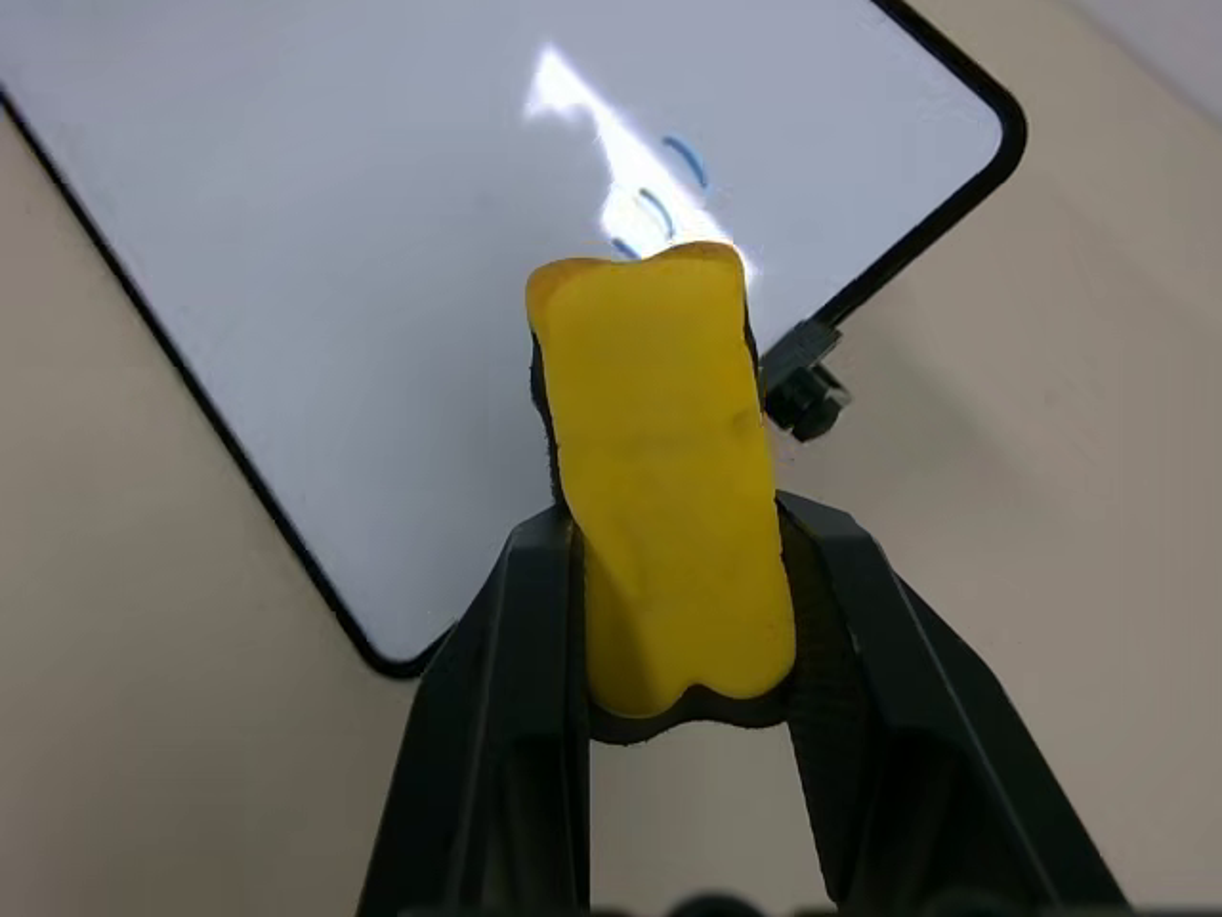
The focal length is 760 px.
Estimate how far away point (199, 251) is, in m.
0.20
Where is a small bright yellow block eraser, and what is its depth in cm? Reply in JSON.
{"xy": [669, 486], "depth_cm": 8.6}
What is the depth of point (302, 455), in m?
0.19
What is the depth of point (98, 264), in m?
0.21
